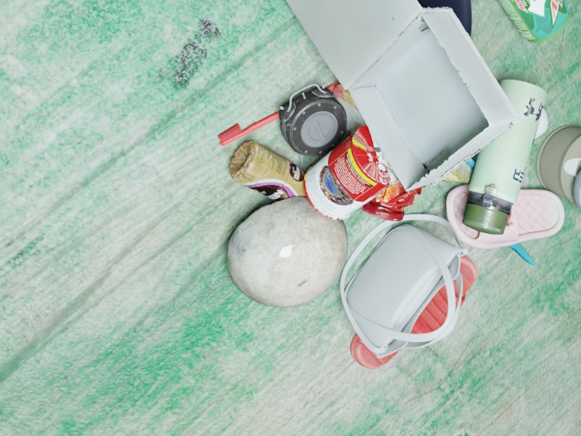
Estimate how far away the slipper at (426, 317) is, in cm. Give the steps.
Opposite edges: (355, 360), (477, 271)
Physical size parallel to the image plane ≈ 24.3 cm
Apparent size = √((477 − 355)² + (360 − 271)²) = 151 px
Focal length ≈ 690 px
Depth = focal length × physical size / apparent size = 690 × 24.3 / 151 = 111.0 cm
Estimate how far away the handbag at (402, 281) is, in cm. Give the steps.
Opposite edges: (386, 221), (386, 356)
Physical size parallel to the image plane ≈ 19.4 cm
Apparent size = 356 − 221 = 135 px
Depth = focal length × physical size / apparent size = 690 × 19.4 / 135 = 99.2 cm
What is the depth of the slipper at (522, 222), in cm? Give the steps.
Opposite edges: (446, 214), (564, 221)
Physical size parallel to the image plane ≈ 19.1 cm
Apparent size = √((564 − 446)² + (221 − 214)²) = 118 px
Depth = focal length × physical size / apparent size = 690 × 19.1 / 118 = 111.7 cm
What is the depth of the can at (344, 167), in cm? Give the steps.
Opposite edges: (312, 206), (380, 151)
Physical size parallel to the image plane ≈ 11.8 cm
Apparent size = √((380 − 312)² + (206 − 151)²) = 87 px
Depth = focal length × physical size / apparent size = 690 × 11.8 / 87 = 93.6 cm
